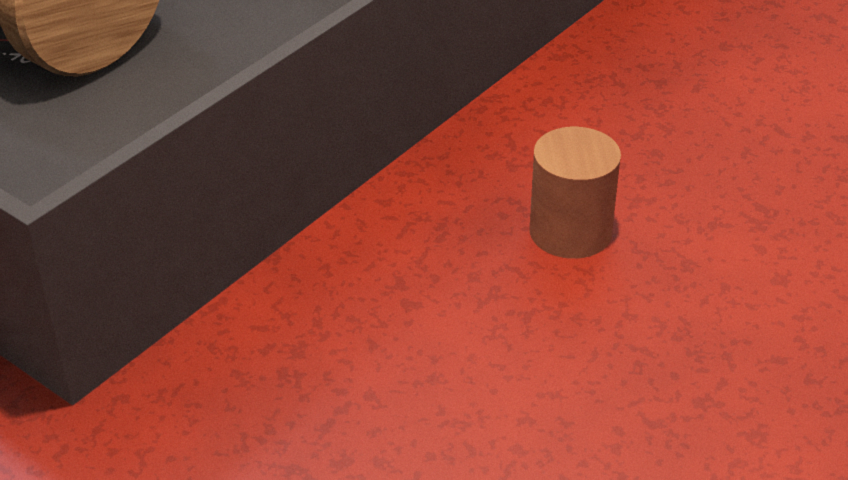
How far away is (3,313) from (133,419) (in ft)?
0.172

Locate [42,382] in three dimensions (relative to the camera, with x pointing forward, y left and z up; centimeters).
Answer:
(45.1, 12.2, -4.5)

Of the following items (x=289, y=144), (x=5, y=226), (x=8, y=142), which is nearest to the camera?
(x=5, y=226)

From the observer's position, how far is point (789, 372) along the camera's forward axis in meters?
0.454

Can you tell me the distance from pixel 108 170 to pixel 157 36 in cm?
19.6

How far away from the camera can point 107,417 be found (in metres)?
0.441

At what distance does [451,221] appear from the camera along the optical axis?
20.12 inches

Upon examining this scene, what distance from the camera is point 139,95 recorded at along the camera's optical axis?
22.26 inches

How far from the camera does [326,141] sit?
49.6 centimetres

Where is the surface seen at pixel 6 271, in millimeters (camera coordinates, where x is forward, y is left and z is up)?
(422, 125, -9)

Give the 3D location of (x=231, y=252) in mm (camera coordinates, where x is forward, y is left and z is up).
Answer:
(479, 65, -4)

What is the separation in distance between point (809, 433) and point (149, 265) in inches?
8.33

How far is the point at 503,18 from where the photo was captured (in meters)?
0.559

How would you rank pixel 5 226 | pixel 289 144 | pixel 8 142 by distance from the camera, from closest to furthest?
pixel 5 226 < pixel 289 144 < pixel 8 142

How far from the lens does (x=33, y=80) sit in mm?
574

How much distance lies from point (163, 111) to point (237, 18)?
0.233 ft

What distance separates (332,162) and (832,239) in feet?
0.590

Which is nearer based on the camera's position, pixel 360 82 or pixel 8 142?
pixel 360 82

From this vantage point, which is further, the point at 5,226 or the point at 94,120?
the point at 94,120

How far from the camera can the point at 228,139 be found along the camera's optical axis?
0.452 metres

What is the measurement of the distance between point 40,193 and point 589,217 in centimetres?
20.1

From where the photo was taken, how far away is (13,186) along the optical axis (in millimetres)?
522
